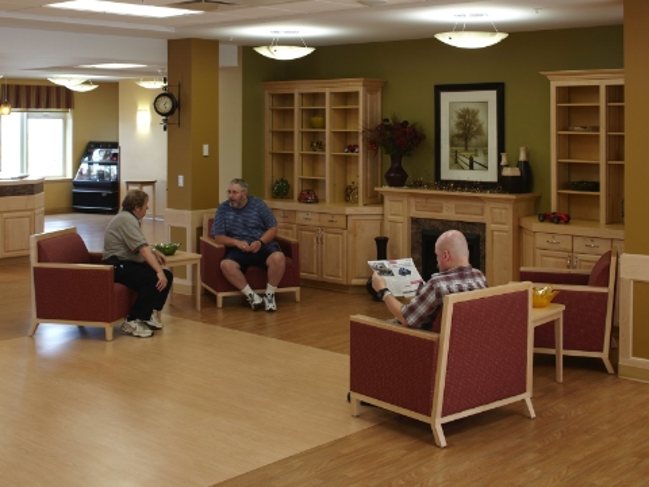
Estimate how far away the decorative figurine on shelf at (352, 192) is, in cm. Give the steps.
Edge pixels: (353, 181), (352, 203)
True size ≈ 23.3 cm
Size in the image = √((353 - 352)² + (203 - 181)²) = 22 px
Focal length ≈ 960 px
Depth = focal length · true size / size in the image = 960 · 23.3 / 22 = 1016.7 cm
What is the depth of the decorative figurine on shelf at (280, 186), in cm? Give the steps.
Edge pixels: (282, 177), (282, 198)
True size ≈ 23.4 cm
Size in the image = 198 - 177 = 21 px
Depth = focal length · true size / size in the image = 960 · 23.4 / 21 = 1069.7 cm
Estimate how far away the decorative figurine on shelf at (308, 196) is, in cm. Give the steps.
Edge pixels: (297, 198), (318, 198)
True size ≈ 21.5 cm
Size in the image = 318 - 297 = 21 px
Depth = focal length · true size / size in the image = 960 · 21.5 / 21 = 982.9 cm
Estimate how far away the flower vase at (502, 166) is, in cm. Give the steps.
Edge pixels: (501, 152), (501, 184)
True size ≈ 29.7 cm
Size in the image = 184 - 152 = 32 px
Depth = focal length · true size / size in the image = 960 · 29.7 / 32 = 891.0 cm
